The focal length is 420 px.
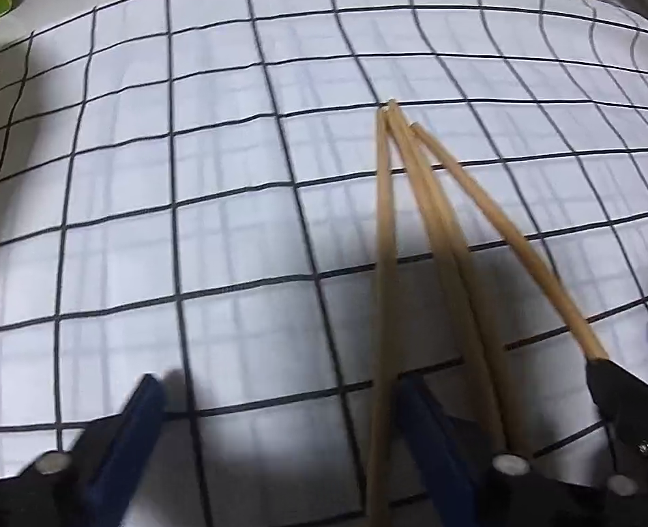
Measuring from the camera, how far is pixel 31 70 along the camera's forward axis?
0.18 metres

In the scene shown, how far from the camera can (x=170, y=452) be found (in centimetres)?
11.1

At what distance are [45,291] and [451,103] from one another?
0.20m

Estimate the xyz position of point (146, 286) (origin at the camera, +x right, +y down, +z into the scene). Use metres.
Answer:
(-0.061, 0.008, 0.135)

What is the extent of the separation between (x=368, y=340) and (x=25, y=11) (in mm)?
378

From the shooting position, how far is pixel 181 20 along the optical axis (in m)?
0.20

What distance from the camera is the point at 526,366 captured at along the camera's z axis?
131 millimetres

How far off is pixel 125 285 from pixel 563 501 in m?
0.14

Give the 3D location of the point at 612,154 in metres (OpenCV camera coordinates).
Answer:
(0.158, -0.059, 0.183)

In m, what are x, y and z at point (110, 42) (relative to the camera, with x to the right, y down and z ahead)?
(-0.117, -0.127, 0.190)

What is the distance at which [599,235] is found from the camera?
0.521ft

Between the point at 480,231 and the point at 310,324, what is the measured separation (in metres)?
0.07

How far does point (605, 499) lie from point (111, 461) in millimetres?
103

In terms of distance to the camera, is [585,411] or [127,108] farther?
[127,108]

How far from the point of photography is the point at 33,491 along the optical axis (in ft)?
0.18

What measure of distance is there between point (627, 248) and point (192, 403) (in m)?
0.19

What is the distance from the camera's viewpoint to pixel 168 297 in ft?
0.44

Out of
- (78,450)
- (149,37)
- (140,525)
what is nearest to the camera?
(78,450)

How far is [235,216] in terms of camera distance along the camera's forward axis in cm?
15.0

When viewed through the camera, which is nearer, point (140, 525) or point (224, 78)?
point (140, 525)

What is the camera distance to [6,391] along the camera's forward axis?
0.369 ft

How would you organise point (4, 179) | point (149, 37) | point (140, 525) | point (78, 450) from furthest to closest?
point (149, 37) → point (4, 179) → point (140, 525) → point (78, 450)

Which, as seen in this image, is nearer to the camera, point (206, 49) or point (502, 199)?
point (502, 199)
